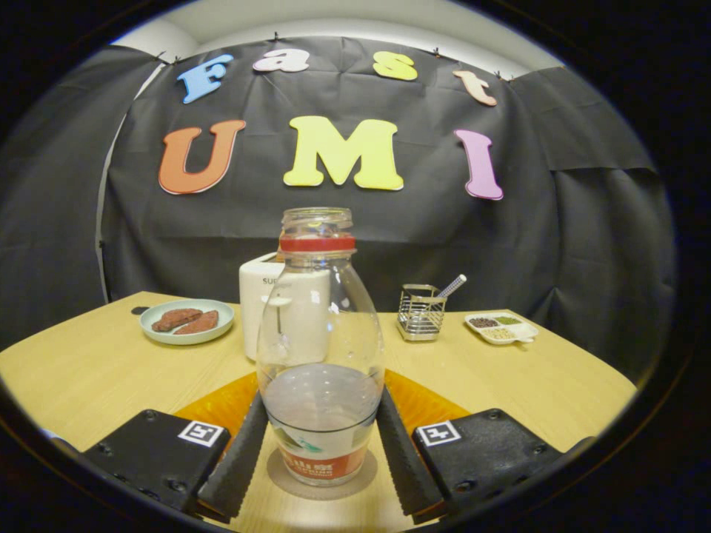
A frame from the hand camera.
What's the z-distance of pixel (390, 397) from the camera? (in centimeters) Digits only. 10.1
How much farther from the camera is pixel (199, 327) than pixel (374, 383)? (in centimeters) Digits only. 27.7
I need to know which is nearer the camera, pixel (290, 316) or pixel (232, 365). pixel (290, 316)
Work out whether pixel (298, 151) or pixel (331, 287) is the more distant one. pixel (298, 151)
How far would I have to move to get from pixel (290, 316) to pixel (390, 397) in a straight line? (in centimeters) Digits only. 6.9
Please give distance of pixel (199, 327) from pixel (298, 151). (in centimeters) Digits only. 61.2
